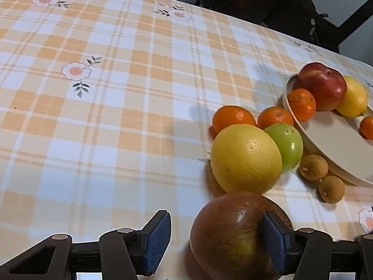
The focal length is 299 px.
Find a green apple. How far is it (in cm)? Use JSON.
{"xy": [287, 145], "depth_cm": 25.6}
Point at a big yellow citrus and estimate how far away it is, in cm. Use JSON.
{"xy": [245, 158], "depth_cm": 21.4}
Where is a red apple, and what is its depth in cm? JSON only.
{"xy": [321, 84], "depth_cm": 34.1}
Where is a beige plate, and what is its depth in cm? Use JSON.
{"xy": [362, 156], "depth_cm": 36.1}
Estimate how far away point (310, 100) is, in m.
0.332
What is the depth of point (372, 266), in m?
0.072
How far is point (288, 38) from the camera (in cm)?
55.2
